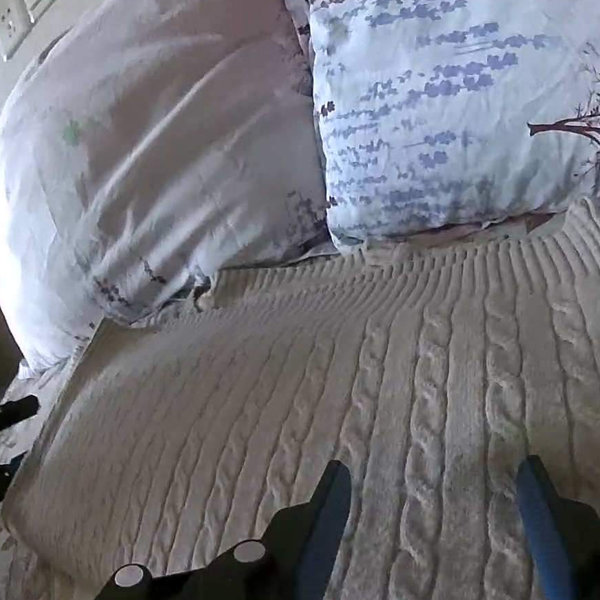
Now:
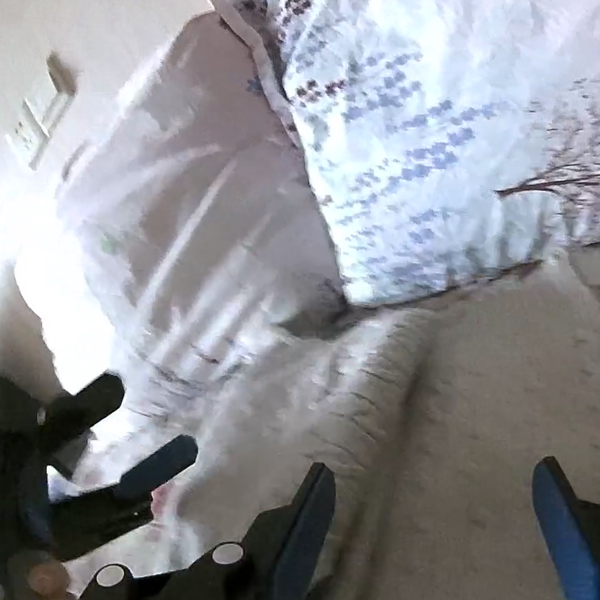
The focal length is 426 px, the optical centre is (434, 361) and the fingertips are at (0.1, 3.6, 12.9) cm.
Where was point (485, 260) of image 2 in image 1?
[496, 200]
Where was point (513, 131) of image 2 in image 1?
[561, 68]
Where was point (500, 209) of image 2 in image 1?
[529, 145]
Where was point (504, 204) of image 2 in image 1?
[535, 140]
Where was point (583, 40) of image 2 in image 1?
out of view
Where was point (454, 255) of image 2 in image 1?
[465, 186]
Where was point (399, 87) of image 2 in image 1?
[441, 1]
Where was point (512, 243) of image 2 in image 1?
[532, 185]
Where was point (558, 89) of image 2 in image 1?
out of view
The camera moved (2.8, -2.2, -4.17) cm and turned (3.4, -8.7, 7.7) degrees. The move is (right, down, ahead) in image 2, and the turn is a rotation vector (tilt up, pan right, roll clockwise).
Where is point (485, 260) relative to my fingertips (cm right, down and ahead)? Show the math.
Match in image 1: (496, 200)
Lens distortion: small
Corrected for the turn = (496, 200) rotated by (-3.4, 8.7, -7.7) degrees = (541, 213)
Shift in x = 541 − 485 = 56 px
Pixels from centre = 541 − 434 = 107 px
Depth = (focal length × move right − pixels from centre × move ahead) / shift = (426 × 2.8 − 107 × (-4.17)) / 56 = (1192.8 − (-446.19)) / 56 = 1638.99 / 56 = 29.3 cm
Right of the camera ≈ 3.5 cm
Down from the camera ≈ -7.1 cm
From the fingertips = (right, down, depth) − fingertips = (3.5, -7.1, 29.3) − (0.1, 3.6, 12.9) = (3.4, -10.7, 16.4) cm
Would the fingertips close on that exact spot? no
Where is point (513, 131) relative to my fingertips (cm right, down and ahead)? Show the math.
Match in image 1: (561, 68)
Lens distortion: too large to triangulate
Depth by eye ≈ 22.3 cm
Right of the camera ≈ 4.7 cm
Down from the camera ≈ -13.6 cm
From the fingertips = (right, down, depth) − fingertips = (4.7, -13.6, 22.3) − (0.1, 3.6, 12.9) = (4.6, -17.2, 9.4) cm
Would the fingertips close on that exact spot? no
